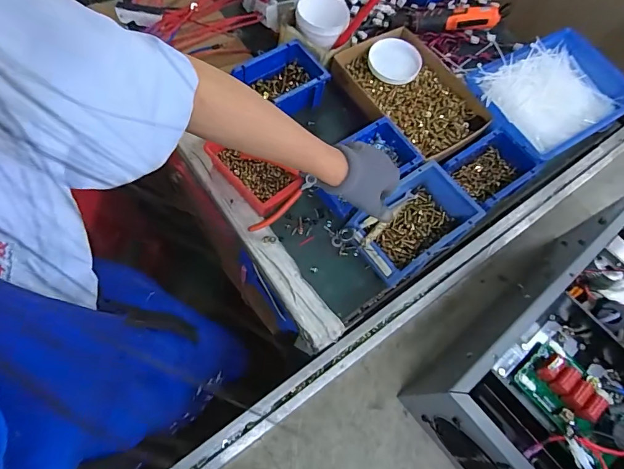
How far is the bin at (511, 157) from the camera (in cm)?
66.9
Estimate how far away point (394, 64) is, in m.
0.721
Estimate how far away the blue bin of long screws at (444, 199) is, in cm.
61.5
